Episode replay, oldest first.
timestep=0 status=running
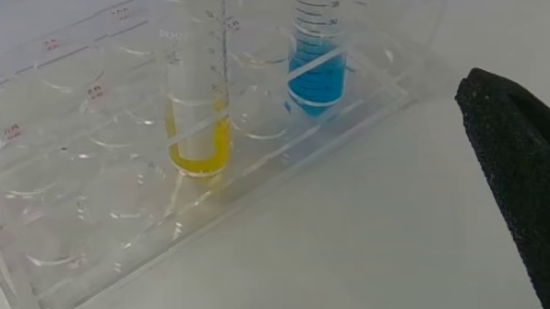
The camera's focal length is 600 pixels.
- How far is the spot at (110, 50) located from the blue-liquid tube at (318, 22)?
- 15 cm.
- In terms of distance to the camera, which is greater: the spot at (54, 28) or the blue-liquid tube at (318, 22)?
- The spot at (54, 28).
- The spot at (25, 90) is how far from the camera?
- 32 cm.
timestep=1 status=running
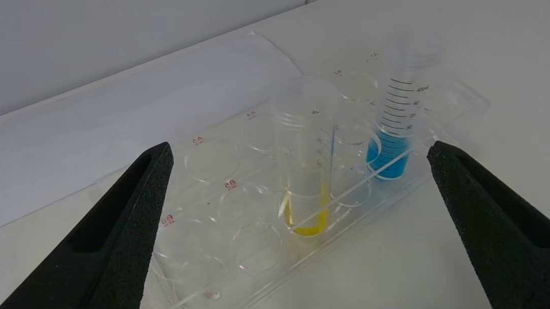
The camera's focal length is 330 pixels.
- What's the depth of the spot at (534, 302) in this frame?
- 7 cm.
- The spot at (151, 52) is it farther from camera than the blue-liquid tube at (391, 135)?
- Yes.
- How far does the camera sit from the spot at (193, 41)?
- 37 cm.
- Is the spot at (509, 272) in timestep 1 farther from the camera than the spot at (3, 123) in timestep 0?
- No.
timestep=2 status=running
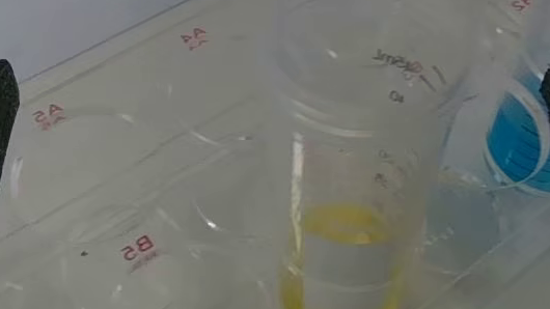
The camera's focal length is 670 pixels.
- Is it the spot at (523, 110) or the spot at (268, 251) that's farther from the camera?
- The spot at (268, 251).
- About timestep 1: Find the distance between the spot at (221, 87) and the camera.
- 32 cm.
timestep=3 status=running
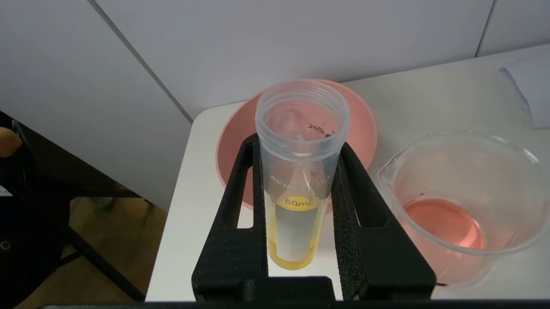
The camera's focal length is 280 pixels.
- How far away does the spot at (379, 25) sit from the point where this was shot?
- 31 cm.
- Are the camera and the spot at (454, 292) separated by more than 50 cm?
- No.
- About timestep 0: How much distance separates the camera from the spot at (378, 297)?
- 28 cm.
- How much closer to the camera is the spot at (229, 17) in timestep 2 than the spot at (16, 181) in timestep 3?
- 44 cm.
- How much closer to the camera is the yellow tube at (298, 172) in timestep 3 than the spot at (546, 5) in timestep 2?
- 4 cm.
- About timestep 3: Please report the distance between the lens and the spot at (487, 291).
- 21 cm.
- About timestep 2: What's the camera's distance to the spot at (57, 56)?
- 23 cm.
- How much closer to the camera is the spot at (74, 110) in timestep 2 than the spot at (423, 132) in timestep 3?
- 8 cm.
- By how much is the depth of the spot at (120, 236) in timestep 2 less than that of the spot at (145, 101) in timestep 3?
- 22 cm.
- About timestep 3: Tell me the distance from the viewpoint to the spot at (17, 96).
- 47 cm.
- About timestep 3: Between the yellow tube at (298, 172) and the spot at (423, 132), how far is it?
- 25 cm.
